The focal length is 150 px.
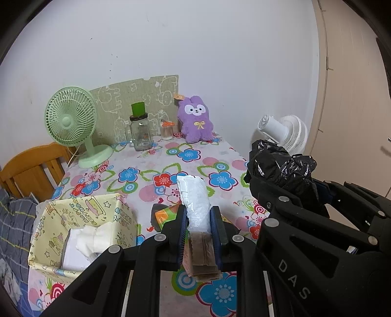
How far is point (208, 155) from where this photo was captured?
0.53 m

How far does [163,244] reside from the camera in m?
0.07

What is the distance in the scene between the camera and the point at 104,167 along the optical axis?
18.95 inches

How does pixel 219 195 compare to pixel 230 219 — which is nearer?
pixel 230 219

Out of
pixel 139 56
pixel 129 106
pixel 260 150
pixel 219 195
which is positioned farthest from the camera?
pixel 129 106

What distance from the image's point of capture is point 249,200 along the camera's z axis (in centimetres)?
35.1

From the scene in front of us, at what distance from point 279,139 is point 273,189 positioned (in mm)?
741

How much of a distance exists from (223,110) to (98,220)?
727mm

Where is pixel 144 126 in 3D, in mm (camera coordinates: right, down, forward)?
(-198, -167, 526)

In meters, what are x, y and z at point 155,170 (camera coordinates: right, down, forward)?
(-0.128, 0.002, 0.456)

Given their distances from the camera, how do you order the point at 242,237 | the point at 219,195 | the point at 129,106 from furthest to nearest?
the point at 129,106
the point at 219,195
the point at 242,237

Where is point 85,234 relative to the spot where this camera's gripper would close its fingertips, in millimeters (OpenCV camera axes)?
(-202, 81, 68)

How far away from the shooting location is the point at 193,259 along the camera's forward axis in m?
0.09

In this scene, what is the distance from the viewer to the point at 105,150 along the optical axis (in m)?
0.55

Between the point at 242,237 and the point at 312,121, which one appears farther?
the point at 312,121

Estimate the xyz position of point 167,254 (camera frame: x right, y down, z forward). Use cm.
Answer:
(-1.6, 4.5, 7.1)

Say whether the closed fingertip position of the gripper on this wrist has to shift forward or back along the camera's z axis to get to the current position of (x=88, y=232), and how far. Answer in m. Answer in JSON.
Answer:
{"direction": "forward", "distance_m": 0.077}

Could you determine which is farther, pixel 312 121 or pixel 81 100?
pixel 312 121

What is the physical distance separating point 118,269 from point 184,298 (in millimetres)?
200

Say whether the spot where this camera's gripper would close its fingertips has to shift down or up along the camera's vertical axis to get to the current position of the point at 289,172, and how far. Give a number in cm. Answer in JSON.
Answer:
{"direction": "up", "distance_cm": 3.3}

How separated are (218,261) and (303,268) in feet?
0.15

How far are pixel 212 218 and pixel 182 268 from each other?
18.0cm

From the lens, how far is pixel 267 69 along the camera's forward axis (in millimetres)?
646

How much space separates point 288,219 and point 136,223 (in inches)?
11.89

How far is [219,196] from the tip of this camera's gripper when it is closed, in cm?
24.4

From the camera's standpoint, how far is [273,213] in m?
0.07

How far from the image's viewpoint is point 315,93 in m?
0.82
